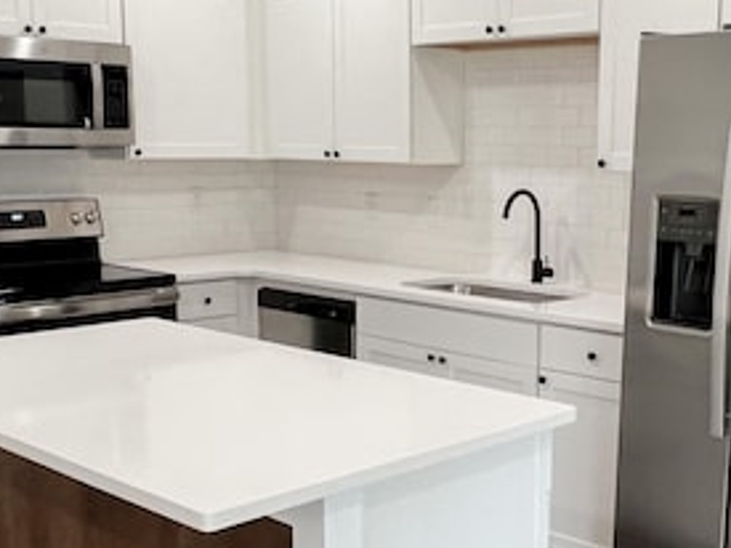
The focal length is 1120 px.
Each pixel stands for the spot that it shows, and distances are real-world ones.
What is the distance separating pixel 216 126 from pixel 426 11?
116cm

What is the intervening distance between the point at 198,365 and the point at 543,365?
1.37m

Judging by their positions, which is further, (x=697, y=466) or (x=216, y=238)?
(x=216, y=238)

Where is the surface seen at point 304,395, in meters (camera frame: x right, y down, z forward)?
(-0.13, 0.26, 2.42)

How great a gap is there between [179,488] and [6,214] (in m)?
3.16

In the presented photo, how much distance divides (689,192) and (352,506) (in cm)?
147

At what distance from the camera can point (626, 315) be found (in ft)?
10.3

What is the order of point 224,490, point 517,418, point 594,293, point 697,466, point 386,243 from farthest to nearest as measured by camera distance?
point 386,243 → point 594,293 → point 697,466 → point 517,418 → point 224,490

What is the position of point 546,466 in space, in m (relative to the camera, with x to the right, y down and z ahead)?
(0.38, 0.41, 2.32)

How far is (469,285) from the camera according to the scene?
4.58 m

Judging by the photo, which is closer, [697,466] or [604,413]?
[697,466]

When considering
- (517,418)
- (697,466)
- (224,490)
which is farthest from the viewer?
(697,466)

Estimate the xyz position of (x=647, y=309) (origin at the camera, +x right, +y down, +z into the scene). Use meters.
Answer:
(0.79, 0.10, 3.07)

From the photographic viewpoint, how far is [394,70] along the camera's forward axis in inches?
181

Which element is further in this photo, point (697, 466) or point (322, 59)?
point (322, 59)

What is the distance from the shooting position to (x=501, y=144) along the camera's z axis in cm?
462

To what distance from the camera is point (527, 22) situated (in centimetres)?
405

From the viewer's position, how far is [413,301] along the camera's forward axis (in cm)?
416

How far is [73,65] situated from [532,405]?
2.86 m

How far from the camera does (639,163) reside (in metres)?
3.07

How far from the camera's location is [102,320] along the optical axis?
14.3 ft

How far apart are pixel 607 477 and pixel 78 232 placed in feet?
8.35

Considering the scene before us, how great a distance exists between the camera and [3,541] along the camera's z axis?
2869 millimetres
